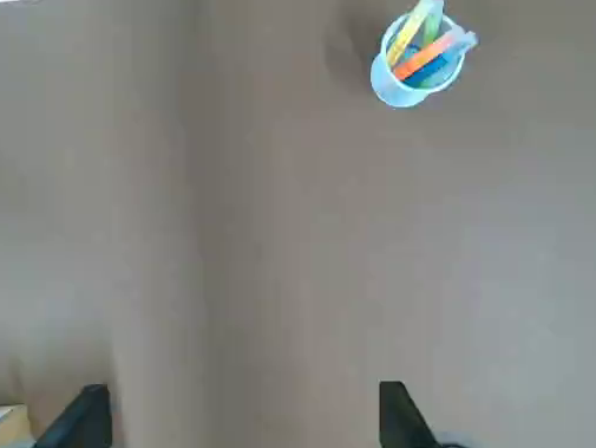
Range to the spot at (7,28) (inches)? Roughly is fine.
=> approx. 23 in
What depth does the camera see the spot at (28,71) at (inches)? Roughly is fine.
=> approx. 23 in
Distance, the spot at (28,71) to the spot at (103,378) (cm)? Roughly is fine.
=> approx. 43 cm
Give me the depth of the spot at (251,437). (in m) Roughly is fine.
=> approx. 0.62 m
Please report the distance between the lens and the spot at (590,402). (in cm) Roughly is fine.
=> approx. 62 cm
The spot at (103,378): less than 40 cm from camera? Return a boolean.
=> false
